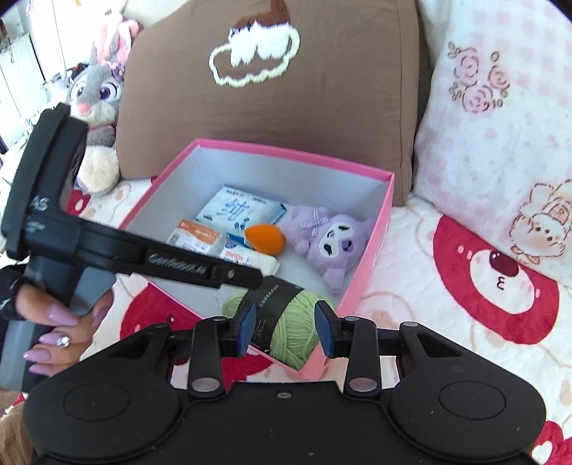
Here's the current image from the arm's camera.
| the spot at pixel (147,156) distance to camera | 18.6 inches |
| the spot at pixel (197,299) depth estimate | 13.4 inches |
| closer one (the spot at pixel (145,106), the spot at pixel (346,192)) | the spot at pixel (346,192) |
